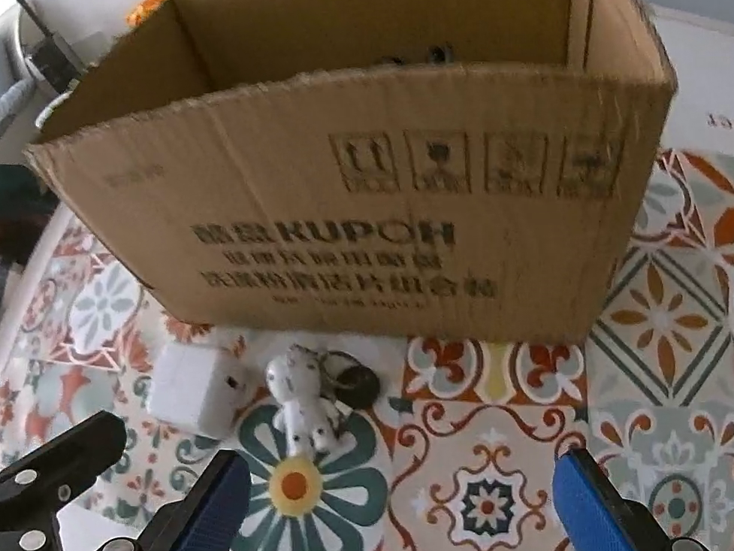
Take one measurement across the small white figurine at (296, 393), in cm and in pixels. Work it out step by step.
True size ≈ 4.8 cm
Opposite edges: (282, 355), (317, 452)
Apparent size = sqrt((317 - 282)^2 + (452 - 355)^2) = 103 px
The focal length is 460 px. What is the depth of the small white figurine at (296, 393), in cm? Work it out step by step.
Depth = focal length * true size / apparent size = 460 * 4.8 / 103 = 21.4 cm
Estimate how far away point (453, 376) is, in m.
0.226
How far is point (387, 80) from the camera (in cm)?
10.3
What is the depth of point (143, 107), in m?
0.200
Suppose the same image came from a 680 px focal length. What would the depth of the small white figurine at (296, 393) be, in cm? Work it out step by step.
Depth = focal length * true size / apparent size = 680 * 4.8 / 103 = 31.7 cm
